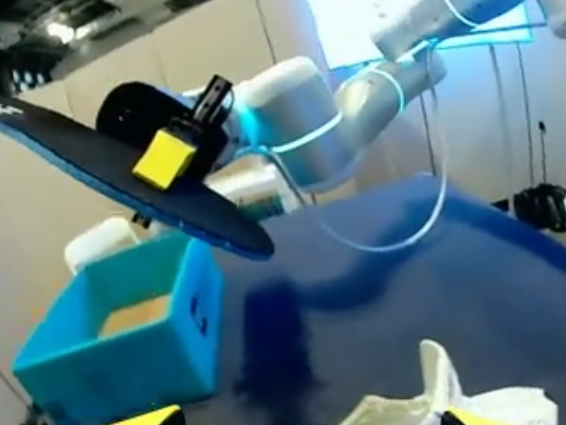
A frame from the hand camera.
Let me check the distance from the spot at pixel [186, 104] to the shoebox @ [123, 343]. Measure in mm.
296 mm

I need to know if the insole @ [99, 173] is closer than 100 mm to the camera.
no

What's the distance from my viewpoint to the spot at pixel [478, 403] in mm?
239 mm

